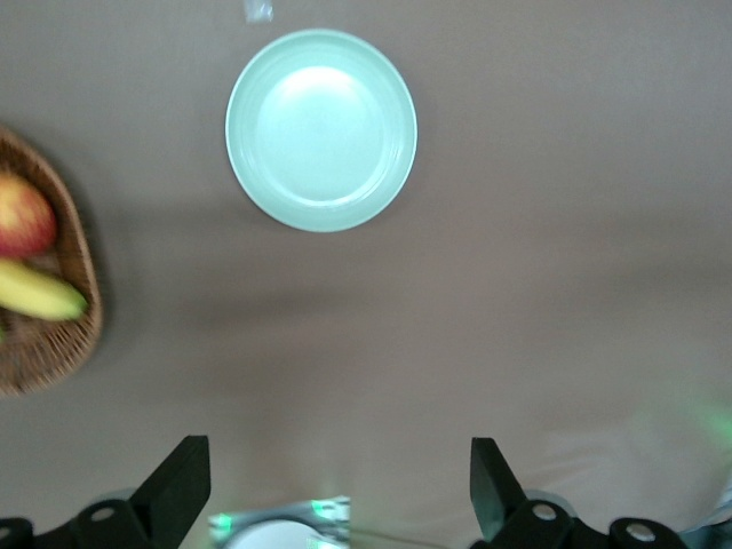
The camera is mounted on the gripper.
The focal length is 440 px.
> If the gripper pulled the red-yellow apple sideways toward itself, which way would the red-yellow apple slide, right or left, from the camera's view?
Right
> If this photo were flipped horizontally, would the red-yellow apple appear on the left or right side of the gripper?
Right
